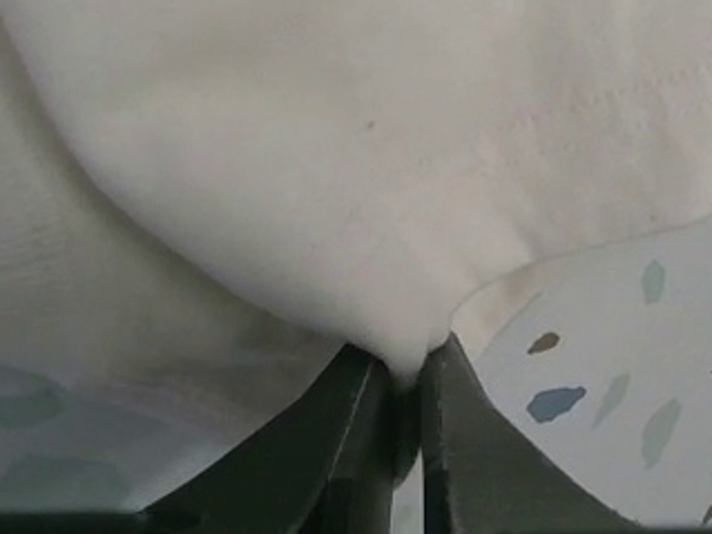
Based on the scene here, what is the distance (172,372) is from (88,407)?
0.048 ft

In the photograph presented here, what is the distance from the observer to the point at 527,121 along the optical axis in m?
0.142

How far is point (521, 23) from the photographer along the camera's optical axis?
136 millimetres

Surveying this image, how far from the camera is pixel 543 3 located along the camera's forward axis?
0.446ft

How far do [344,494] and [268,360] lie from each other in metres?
0.060

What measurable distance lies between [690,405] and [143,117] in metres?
0.163

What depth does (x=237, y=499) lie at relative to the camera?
3.20 inches

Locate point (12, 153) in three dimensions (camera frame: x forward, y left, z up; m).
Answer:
(0.120, 0.045, 0.015)

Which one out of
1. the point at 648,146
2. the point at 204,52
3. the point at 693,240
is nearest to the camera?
the point at 204,52

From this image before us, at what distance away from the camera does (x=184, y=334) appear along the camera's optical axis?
0.476 ft

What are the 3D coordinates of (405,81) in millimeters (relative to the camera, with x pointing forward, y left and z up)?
(133, -8, 29)

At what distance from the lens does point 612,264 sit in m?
0.185

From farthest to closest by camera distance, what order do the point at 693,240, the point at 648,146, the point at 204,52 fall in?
the point at 693,240, the point at 648,146, the point at 204,52

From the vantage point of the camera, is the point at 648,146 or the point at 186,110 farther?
the point at 648,146

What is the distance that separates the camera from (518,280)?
17.0 centimetres

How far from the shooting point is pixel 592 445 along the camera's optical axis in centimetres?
20.9

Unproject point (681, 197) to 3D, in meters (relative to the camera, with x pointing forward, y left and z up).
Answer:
(0.150, -0.058, 0.012)

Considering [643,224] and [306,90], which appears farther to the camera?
[643,224]

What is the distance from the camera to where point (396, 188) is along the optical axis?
13.7 cm

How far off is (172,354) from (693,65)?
0.100m

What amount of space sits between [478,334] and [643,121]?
52 millimetres
